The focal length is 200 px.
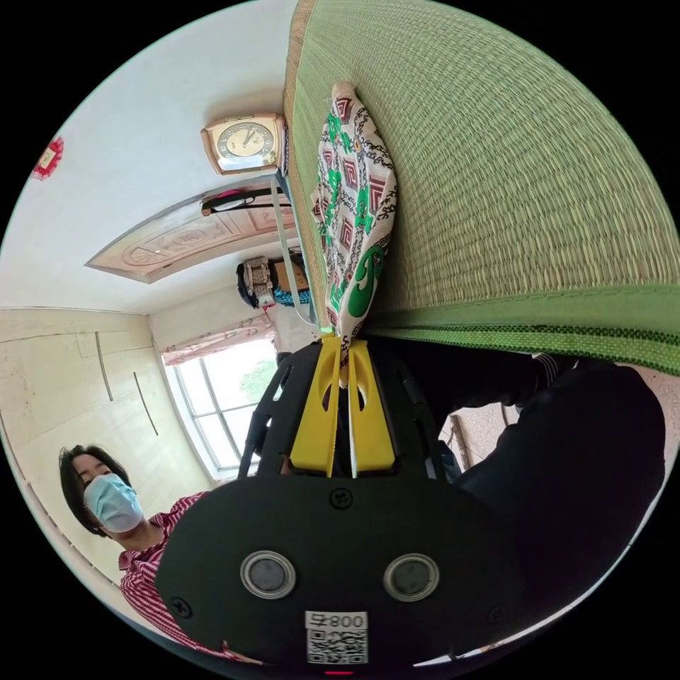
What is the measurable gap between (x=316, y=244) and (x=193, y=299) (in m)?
3.463

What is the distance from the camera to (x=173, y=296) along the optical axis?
8.300 feet

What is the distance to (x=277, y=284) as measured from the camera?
2567 mm

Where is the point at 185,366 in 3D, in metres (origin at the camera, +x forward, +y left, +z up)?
(3.349, 3.253, -0.420)

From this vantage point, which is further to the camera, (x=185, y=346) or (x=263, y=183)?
(x=185, y=346)

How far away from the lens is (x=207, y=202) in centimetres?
102.7

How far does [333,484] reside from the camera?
50 mm

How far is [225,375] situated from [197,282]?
184.4 centimetres

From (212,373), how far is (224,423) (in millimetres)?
1132

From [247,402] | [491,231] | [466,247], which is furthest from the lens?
[247,402]

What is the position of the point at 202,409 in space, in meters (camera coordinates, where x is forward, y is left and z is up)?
(3.566, 3.048, -1.353)

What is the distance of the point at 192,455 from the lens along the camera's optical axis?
11.115ft

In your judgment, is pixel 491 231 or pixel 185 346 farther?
pixel 185 346

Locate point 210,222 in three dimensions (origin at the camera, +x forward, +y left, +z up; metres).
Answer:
(1.361, 1.195, 1.109)

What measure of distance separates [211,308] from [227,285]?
0.506 metres

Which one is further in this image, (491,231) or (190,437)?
(190,437)

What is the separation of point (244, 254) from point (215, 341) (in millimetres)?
1720

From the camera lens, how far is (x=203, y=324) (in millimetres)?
3046

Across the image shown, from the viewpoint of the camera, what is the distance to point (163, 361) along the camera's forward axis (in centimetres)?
296.7

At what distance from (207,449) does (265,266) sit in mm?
4347

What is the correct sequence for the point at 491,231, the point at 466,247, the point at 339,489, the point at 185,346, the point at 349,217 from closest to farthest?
the point at 339,489 < the point at 491,231 < the point at 466,247 < the point at 349,217 < the point at 185,346

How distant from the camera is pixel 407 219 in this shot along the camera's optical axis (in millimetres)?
162

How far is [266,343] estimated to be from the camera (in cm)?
349.6
